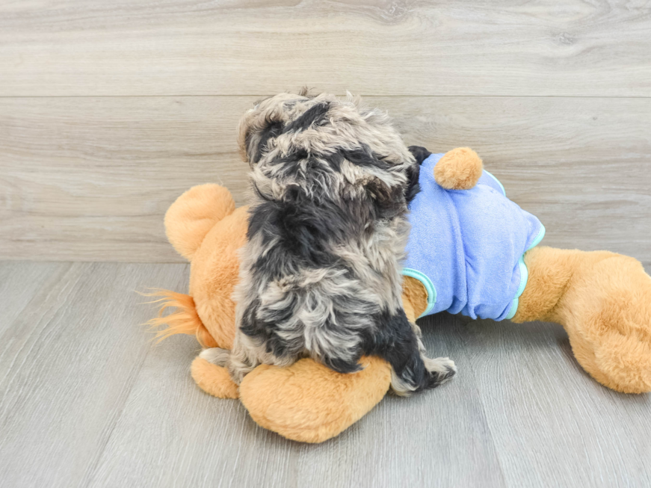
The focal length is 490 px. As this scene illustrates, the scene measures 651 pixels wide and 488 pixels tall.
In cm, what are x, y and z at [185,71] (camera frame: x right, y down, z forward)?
(-25, -31, 87)

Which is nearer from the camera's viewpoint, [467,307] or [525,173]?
[467,307]

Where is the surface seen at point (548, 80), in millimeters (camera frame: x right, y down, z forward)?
(391, -287, 839)

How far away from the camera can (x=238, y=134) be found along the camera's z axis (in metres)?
0.69

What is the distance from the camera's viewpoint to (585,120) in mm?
866

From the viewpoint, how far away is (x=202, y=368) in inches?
29.2

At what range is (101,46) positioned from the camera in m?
0.87

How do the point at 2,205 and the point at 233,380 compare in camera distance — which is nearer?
the point at 233,380

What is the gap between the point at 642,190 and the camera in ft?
3.03

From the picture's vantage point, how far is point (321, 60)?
2.77 feet

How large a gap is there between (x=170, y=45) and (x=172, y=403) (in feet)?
1.97

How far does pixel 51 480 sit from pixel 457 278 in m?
0.60

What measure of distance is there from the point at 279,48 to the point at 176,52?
18cm

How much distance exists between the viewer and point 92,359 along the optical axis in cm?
83

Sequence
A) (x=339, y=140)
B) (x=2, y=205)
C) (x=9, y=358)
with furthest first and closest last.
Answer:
(x=2, y=205), (x=9, y=358), (x=339, y=140)

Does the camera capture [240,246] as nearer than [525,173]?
Yes

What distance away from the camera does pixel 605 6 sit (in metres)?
0.78

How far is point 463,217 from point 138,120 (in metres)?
0.63

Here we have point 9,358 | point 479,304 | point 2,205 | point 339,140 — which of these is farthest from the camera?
point 2,205

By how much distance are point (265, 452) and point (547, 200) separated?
0.70 metres

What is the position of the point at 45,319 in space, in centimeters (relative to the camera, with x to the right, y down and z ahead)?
(-52, 14, 93)

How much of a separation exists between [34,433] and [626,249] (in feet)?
3.63

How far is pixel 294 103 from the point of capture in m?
0.66
